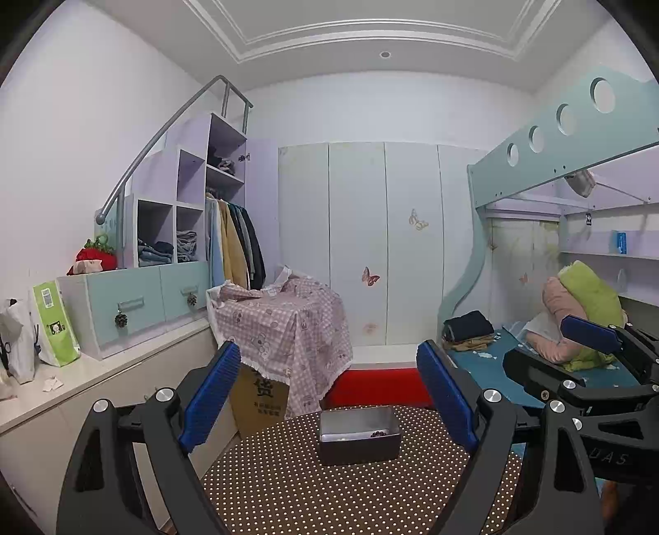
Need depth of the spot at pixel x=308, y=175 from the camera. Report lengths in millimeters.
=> I'd say 1745 mm.
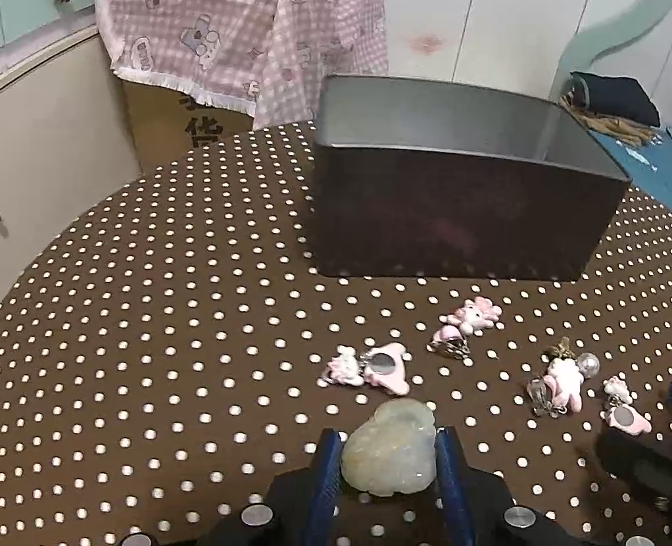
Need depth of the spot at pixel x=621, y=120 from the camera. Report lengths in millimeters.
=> I'd say 1055 mm.
